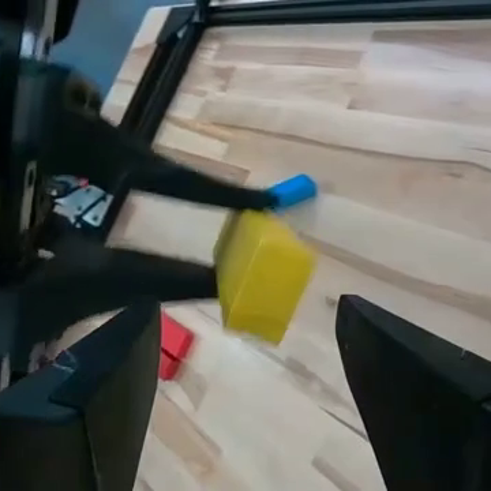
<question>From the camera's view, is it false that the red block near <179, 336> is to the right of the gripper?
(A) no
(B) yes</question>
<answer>B</answer>
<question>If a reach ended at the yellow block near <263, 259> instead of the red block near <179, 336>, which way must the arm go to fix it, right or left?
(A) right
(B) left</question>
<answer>B</answer>
